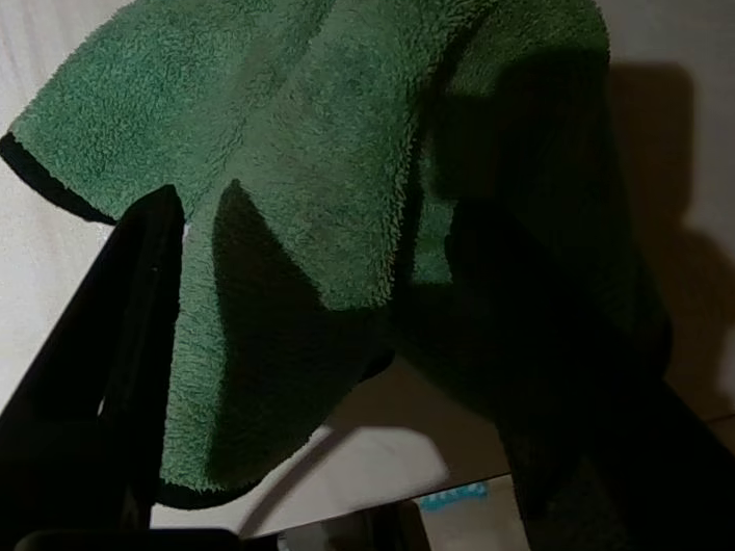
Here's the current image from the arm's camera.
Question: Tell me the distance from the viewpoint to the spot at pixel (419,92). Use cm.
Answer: 13 cm

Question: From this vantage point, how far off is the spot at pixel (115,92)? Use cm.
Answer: 16 cm

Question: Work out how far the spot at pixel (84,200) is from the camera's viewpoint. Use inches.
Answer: 6 in

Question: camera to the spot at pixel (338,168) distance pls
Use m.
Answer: 0.12 m

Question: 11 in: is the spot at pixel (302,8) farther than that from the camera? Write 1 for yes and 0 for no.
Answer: 0

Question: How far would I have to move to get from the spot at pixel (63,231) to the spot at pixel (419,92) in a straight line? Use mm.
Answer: 152 mm

